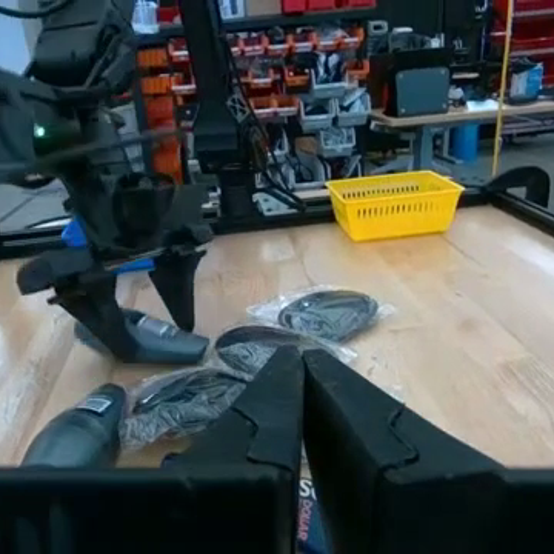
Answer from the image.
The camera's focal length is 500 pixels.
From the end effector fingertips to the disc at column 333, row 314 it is 35 centimeters.
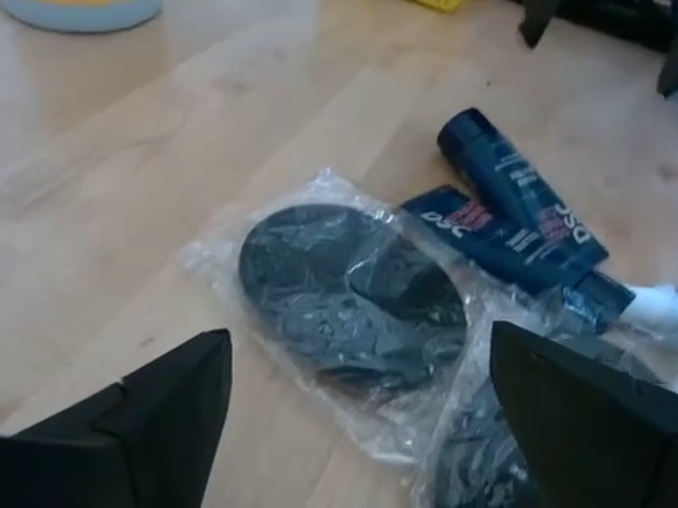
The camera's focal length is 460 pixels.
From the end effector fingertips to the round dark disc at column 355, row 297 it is 6 centimeters.
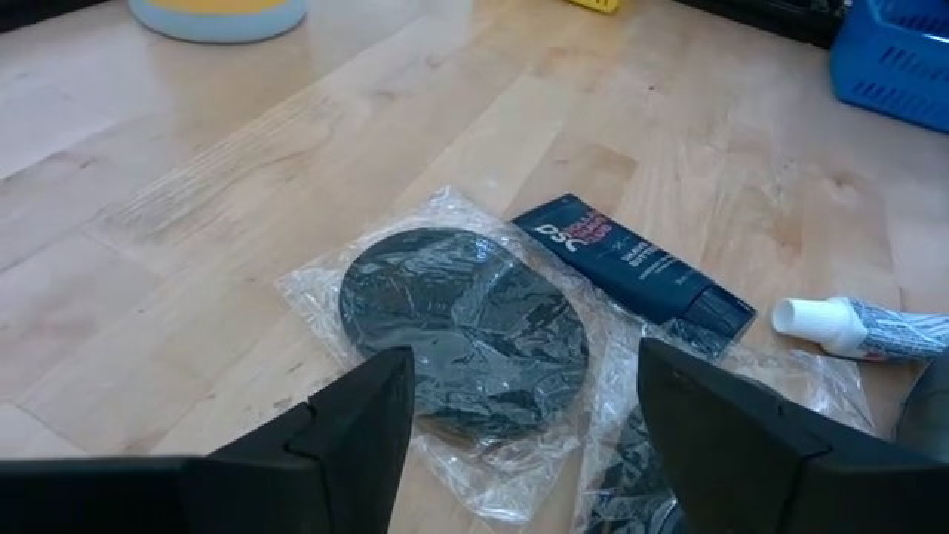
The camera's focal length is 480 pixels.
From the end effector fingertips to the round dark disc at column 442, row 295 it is 8 centimeters.
